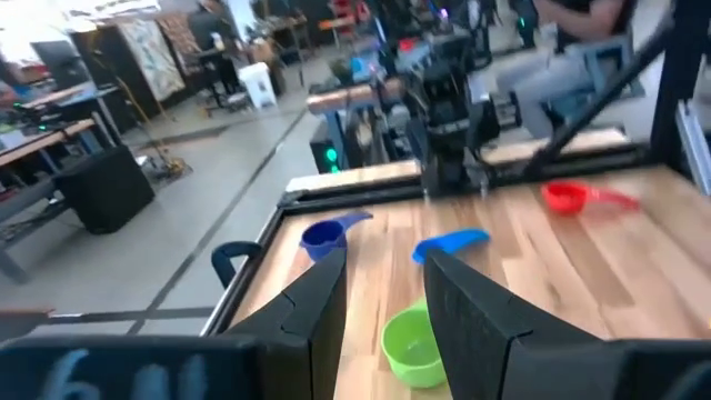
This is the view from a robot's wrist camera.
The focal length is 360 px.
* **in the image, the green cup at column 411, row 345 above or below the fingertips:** below
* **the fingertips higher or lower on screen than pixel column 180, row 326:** higher
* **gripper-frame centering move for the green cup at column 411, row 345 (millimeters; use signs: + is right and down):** 54, 252
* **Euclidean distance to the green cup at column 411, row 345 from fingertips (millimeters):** 359
